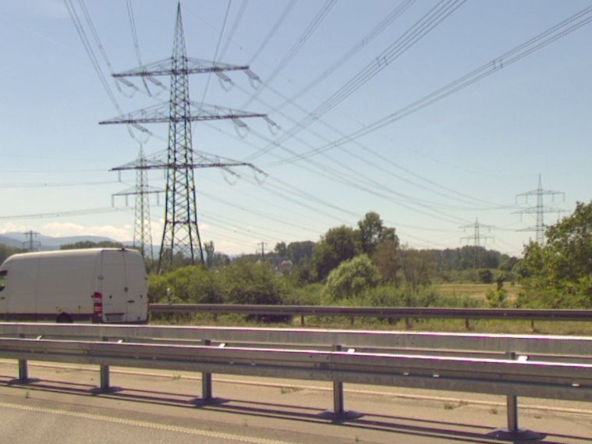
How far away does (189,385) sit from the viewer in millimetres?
11013

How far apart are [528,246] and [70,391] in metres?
37.4

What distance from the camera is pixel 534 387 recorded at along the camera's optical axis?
6.83 m

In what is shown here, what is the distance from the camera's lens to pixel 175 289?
20522 millimetres

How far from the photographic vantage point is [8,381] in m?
12.2

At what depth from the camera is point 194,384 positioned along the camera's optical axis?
36.6 feet

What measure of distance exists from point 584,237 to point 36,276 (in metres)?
28.7

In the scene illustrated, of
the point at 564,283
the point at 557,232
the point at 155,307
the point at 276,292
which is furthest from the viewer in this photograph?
the point at 276,292

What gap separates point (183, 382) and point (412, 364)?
189 inches

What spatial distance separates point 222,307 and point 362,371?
20365 millimetres

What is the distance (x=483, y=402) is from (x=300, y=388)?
2.55 meters

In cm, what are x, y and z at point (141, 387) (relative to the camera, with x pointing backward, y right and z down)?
(-1099, -222, 231)

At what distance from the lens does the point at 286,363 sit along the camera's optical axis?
856cm

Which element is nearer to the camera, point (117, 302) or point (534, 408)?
point (534, 408)

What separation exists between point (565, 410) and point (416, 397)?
1805 millimetres

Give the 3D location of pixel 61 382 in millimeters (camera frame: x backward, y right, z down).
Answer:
(-11806, -3634, 2416)

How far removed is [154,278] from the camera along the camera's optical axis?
20.1m

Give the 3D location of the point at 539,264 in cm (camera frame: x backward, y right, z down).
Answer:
(-4427, 1373, 237)

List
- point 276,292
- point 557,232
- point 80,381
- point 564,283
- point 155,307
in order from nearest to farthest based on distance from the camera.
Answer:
1. point 80,381
2. point 155,307
3. point 564,283
4. point 557,232
5. point 276,292

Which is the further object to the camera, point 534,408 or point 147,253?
point 147,253

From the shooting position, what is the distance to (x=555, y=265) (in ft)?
130

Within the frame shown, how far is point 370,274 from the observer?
71.9 m

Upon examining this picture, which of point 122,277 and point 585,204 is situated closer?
point 122,277
